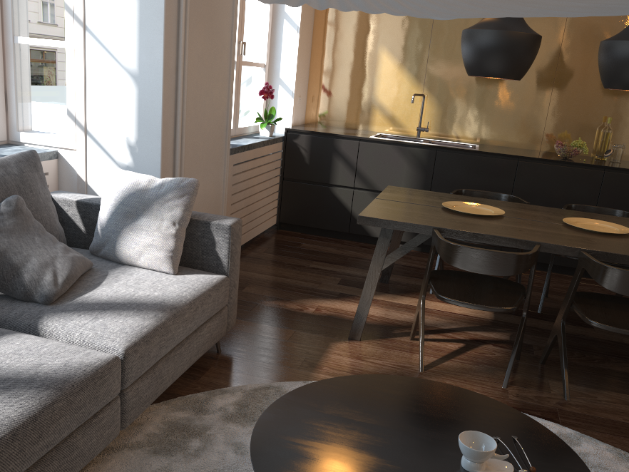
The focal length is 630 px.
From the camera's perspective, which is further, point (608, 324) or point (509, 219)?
point (509, 219)

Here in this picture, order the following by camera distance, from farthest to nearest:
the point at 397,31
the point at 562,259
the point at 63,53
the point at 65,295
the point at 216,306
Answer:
the point at 63,53
the point at 397,31
the point at 562,259
the point at 216,306
the point at 65,295

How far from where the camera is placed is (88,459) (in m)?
1.94

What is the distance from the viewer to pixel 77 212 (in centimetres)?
311

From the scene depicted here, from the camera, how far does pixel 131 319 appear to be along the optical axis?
2300 millimetres

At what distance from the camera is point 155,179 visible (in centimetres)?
295

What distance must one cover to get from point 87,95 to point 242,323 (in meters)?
1.47

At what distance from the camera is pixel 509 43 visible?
3.24 meters

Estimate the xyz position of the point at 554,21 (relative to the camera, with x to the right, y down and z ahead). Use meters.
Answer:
(1.97, -1.76, 5.32)

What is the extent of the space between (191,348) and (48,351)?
0.73 meters

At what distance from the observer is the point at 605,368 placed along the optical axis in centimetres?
333

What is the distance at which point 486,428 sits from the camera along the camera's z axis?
169cm

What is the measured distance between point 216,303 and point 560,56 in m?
3.99

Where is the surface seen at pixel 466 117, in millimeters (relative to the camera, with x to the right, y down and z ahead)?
(1343, -1044, 5656)

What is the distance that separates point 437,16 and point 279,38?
4702mm

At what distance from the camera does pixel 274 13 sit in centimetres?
541

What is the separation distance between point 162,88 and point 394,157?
2.39 meters

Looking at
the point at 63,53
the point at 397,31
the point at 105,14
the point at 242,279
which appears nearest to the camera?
the point at 105,14

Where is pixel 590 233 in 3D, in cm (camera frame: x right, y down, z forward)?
(146, -1, 335)

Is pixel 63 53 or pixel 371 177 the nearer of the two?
pixel 371 177

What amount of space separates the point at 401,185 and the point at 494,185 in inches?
28.7

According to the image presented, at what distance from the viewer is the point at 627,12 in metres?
0.79

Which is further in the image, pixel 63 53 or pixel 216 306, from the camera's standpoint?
pixel 63 53
